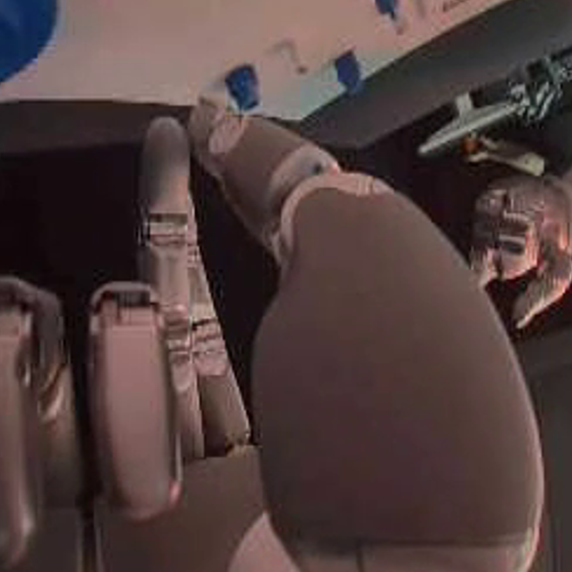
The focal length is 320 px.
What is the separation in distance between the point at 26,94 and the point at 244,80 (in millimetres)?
131

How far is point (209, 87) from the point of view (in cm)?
19.5

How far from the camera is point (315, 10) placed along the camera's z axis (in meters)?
0.161

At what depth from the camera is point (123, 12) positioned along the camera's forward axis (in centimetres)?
10.1

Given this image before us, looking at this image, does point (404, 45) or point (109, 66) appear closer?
point (109, 66)

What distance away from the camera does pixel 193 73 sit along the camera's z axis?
0.172m

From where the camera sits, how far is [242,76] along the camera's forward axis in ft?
0.616

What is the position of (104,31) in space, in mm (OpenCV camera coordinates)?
(-77, -88, 105)

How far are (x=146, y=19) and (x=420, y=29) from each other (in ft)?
0.756

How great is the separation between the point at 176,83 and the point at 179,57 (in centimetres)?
2.4

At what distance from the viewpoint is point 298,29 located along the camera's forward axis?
174 millimetres

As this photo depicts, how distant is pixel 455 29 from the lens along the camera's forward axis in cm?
24.6

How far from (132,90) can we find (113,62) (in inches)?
1.17

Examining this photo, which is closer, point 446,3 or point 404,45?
point 446,3

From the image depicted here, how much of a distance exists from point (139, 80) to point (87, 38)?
49 mm

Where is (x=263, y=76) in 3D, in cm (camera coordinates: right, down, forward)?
(-1.5, -12.4, 21.5)

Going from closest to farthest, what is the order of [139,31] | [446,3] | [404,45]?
1. [139,31]
2. [446,3]
3. [404,45]

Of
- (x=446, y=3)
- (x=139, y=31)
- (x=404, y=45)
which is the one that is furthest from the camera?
(x=404, y=45)

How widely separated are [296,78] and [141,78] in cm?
13.6

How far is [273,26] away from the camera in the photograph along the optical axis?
0.529 ft

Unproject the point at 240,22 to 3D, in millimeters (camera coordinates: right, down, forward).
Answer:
(-22, -112, 145)

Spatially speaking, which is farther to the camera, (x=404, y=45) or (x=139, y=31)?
(x=404, y=45)

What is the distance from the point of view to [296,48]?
194mm
